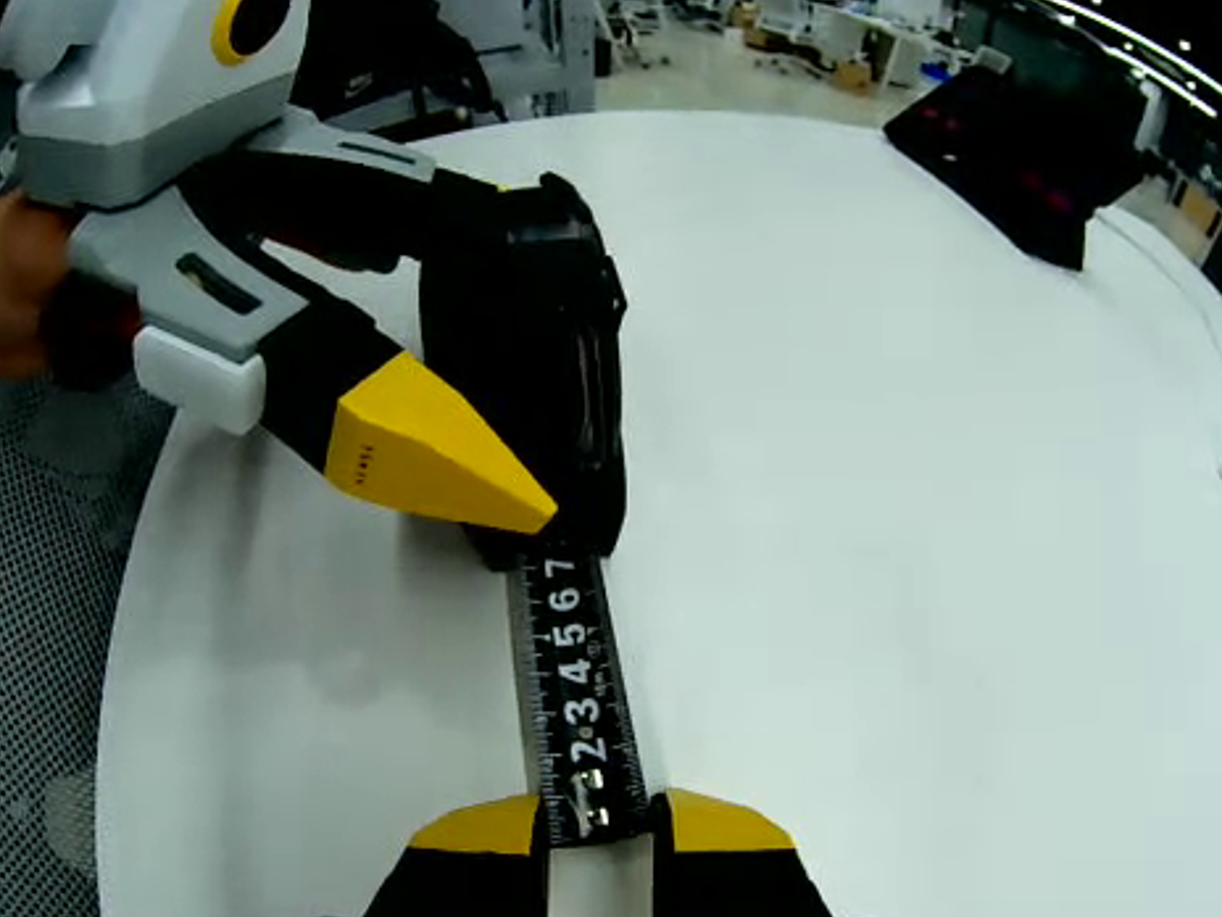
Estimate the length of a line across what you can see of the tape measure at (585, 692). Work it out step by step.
Physical size ≈ 2.3 cm
Edges: (521, 705), (622, 685)
Size in pixels = sqrt((622 - 521)^2 + (705 - 685)^2) = 103 px
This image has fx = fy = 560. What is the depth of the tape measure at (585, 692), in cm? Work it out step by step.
Depth = focal length * physical size / size in pixels = 560 * 2.3 / 103 = 12.5 cm
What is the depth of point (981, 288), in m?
0.250
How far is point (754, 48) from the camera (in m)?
3.052
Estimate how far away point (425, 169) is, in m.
0.153
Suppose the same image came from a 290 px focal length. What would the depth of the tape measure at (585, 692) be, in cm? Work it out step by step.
Depth = focal length * physical size / size in pixels = 290 * 2.3 / 103 = 6.5 cm
